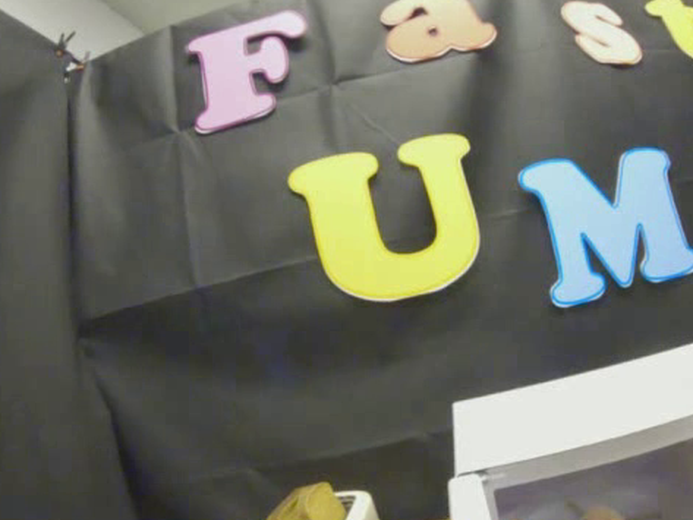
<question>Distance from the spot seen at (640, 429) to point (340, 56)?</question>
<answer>100.5 centimeters.</answer>
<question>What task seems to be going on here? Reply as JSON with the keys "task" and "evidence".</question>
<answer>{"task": "unclear", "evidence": "no object is visibly being handled; the camera faces a decorated wall above a white boxy object"}</answer>
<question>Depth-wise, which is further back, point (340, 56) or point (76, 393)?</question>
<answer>Point (340, 56).</answer>
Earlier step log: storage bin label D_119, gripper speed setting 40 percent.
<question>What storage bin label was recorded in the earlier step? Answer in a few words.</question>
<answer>Bin label D_119</answer>
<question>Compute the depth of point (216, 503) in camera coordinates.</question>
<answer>75.6 centimeters.</answer>
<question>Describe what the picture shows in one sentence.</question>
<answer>A tilted view shows colourful cut-out letters on a creased black backdrop, with part of a white boxy object at the lower right and a brownish item at the bottom.</answer>
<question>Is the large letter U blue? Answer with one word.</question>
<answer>No</answer>
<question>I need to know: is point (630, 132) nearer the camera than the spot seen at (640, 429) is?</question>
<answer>No.</answer>
